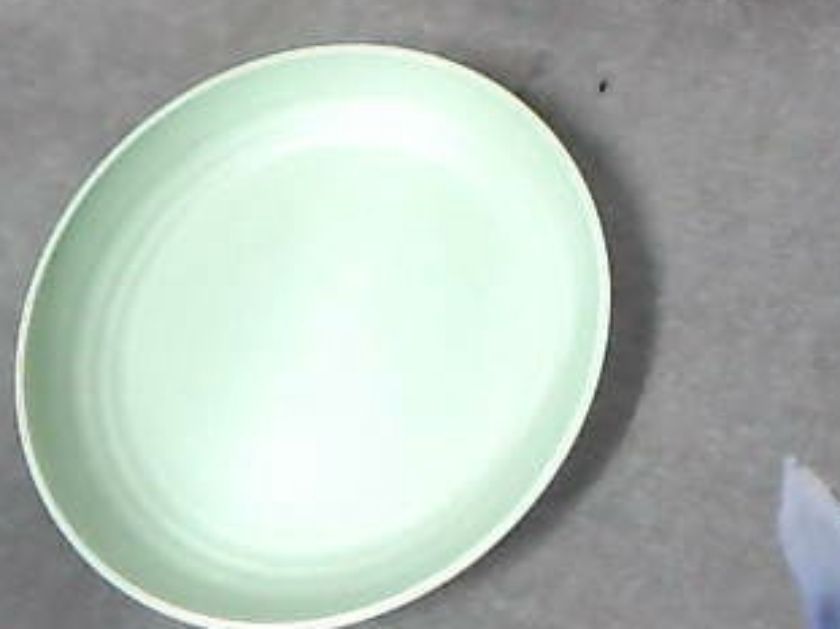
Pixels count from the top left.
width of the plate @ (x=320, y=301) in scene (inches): 7.6
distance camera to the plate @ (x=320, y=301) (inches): 15.9
